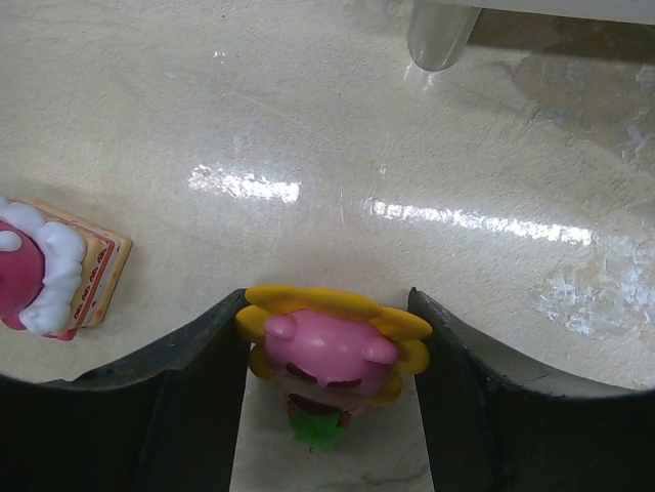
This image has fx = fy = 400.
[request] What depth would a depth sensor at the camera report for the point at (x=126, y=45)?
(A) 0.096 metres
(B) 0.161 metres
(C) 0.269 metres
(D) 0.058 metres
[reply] (B)
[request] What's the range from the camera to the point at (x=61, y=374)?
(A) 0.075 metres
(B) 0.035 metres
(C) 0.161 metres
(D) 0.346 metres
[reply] (C)
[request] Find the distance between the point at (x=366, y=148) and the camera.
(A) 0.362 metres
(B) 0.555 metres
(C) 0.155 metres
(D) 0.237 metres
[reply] (C)
